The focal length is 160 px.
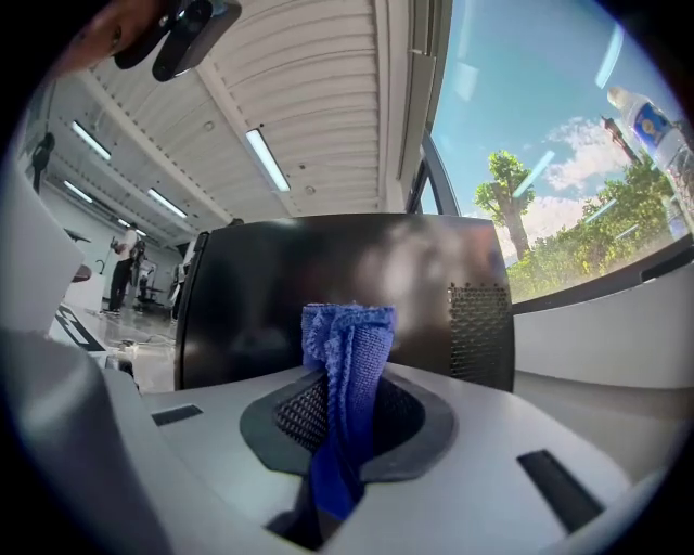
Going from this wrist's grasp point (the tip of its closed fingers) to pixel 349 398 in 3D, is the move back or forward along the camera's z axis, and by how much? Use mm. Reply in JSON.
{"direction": "back", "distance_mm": 30}

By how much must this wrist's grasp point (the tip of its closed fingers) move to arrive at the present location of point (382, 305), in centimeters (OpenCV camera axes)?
(3.0, -3.2, 1.6)

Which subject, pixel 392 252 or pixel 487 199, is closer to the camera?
pixel 392 252

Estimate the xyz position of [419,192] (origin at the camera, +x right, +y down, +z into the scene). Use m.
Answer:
(0.807, -1.039, 1.761)

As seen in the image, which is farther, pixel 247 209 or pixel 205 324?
pixel 247 209

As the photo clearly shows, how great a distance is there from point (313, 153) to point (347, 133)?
2.119 ft

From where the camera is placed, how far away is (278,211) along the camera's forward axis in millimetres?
3618

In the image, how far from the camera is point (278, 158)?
7.496 ft

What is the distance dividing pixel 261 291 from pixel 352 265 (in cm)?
8.4

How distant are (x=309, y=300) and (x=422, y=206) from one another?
7.095 feet

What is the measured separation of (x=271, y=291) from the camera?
0.134 metres

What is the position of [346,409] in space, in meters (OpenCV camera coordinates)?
(-0.003, 0.072, 0.075)

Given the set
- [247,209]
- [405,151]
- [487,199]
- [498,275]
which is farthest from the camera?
[247,209]

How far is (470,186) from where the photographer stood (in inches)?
35.01

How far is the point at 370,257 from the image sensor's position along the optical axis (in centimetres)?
13.3

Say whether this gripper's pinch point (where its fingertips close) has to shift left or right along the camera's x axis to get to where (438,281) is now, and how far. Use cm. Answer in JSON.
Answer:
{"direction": "right", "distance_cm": 7.6}

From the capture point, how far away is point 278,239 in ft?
0.487

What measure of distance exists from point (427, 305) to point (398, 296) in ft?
0.081

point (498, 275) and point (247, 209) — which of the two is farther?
point (247, 209)

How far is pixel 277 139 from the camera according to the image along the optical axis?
1932 mm

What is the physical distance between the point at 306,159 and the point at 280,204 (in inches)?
53.71

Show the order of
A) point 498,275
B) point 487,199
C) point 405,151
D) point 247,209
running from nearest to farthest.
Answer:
point 498,275
point 487,199
point 405,151
point 247,209

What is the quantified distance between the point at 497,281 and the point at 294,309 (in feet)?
0.579

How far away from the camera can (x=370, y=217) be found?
0.146 metres

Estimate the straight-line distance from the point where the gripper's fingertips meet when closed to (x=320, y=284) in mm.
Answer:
57

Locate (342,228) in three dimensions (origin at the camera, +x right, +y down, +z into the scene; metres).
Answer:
(-0.009, -0.045, 0.144)

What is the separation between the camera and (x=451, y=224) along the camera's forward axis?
134 millimetres
